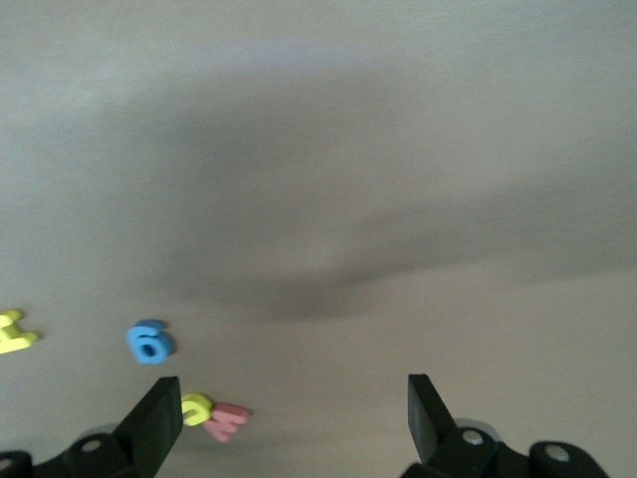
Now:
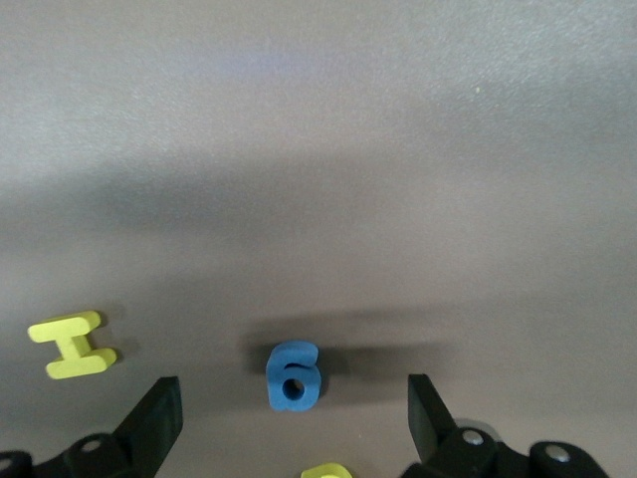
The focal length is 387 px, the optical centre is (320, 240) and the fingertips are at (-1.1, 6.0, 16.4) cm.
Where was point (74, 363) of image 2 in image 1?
[7, 343]
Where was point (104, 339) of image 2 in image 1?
[26, 326]
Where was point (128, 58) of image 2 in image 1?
out of view
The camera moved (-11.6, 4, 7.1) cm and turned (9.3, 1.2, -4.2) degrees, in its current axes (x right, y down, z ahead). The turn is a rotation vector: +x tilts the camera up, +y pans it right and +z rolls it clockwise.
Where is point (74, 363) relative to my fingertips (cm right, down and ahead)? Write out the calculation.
In image 1: (7, 343)
Lens distortion: small
Without the rotation = (7, 343) rotated by (-9.3, -1.2, 4.2) degrees = (-34, 391)
Disparity in x = -34 - 74 = -108 px
Pixels from centre = -34 - 320 = -354 px
Depth = (focal length * move right - pixels from centre * move ahead) / disparity = (387 * (-11.6) - (-354) * 7.1) / (-108) = (-4489.2 - (-2513.4)) / (-108) = -1975.8 / (-108) = 18.3 cm
Right of the camera ~ -11.8 cm
Down from the camera ~ 5.9 cm
Offset = (right, down, depth) - fingertips = (-11.8, 5.9, 18.3) - (-1.1, 6.0, 16.4) = (-10.7, -0.1, 1.9) cm
Is that point where the fingertips would close? no
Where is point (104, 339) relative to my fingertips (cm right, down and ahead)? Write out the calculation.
In image 1: (26, 326)
Lens distortion: small
Without the rotation = (26, 326) rotated by (-9.3, -1.2, 4.2) degrees = (-10, 373)
Disparity in x = -10 - 104 = -114 px
Pixels from centre = -10 - 320 = -330 px
Depth = (focal length * move right - pixels from centre * move ahead) / disparity = (387 * (-11.6) - (-330) * 7.1) / (-114) = (-4489.2 - (-2343)) / (-114) = -2146.2 / (-114) = 18.8 cm
Right of the camera ~ -10.6 cm
Down from the camera ~ 4.9 cm
Offset = (right, down, depth) - fingertips = (-10.6, 4.9, 18.8) - (-1.1, 6.0, 16.4) = (-9.5, -1.1, 2.4) cm
Is that point where the fingertips would close? no
